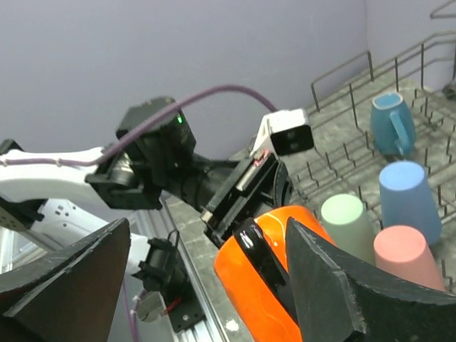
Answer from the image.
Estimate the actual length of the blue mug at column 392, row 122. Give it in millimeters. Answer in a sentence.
The real-world length of the blue mug at column 392, row 122 comes to approximately 125 mm.
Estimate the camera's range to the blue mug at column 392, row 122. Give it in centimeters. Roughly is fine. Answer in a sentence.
The camera is separated from the blue mug at column 392, row 122 by 62 cm.
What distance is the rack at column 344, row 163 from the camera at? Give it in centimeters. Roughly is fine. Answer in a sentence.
The rack at column 344, row 163 lies at roughly 76 cm from the camera.
